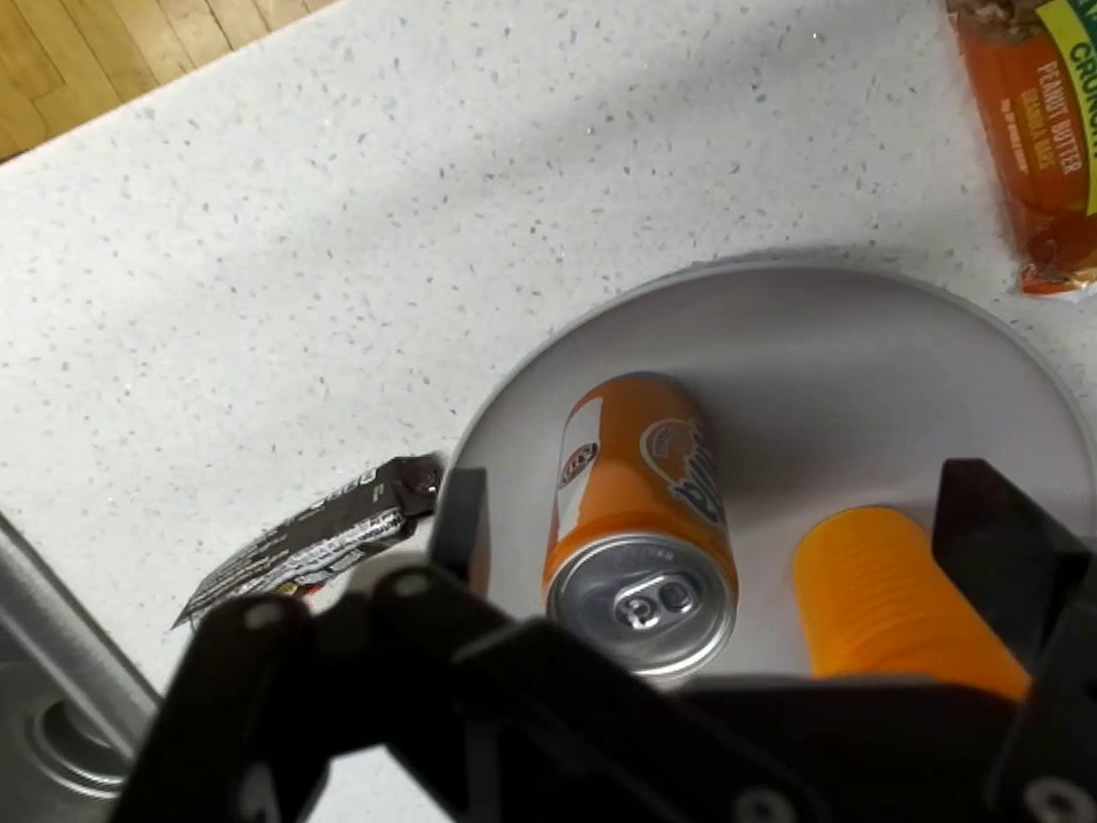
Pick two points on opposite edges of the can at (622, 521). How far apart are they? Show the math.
Physical size: about 5.2 cm
Edges: (554, 512), (728, 537)
Apparent size = sqrt((728 - 554)^2 + (537 - 512)^2) = 176 px
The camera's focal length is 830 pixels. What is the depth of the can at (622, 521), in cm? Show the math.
Distance = focal length * physical size / apparent size = 830 * 5.2 / 176 = 24.5 cm
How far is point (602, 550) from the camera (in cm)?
23.0
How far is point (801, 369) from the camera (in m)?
0.312
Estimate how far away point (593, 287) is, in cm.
30.4
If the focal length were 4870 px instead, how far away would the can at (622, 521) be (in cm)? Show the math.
Distance = focal length * physical size / apparent size = 4870 * 5.2 / 176 = 143.9 cm
